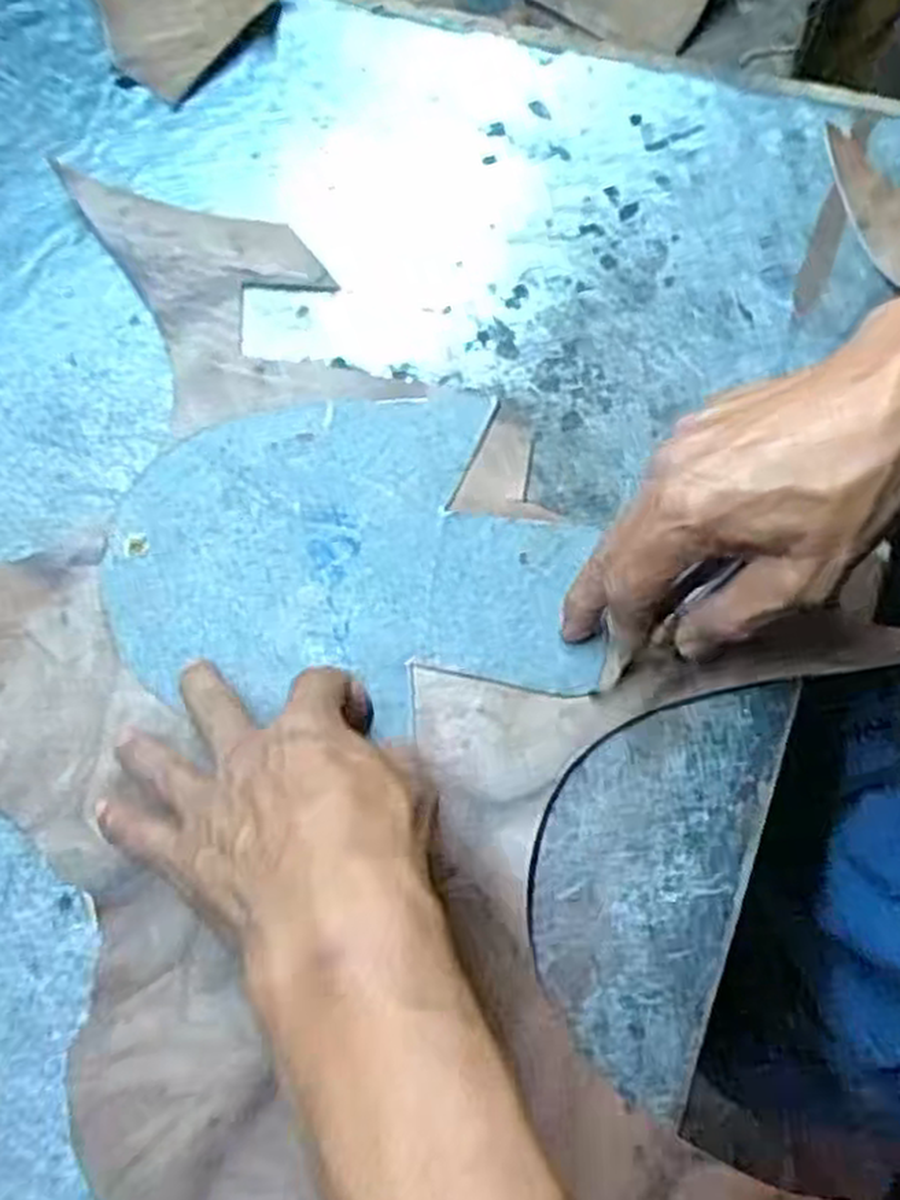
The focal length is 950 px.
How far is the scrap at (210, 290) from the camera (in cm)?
48.6
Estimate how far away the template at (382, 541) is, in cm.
42.7
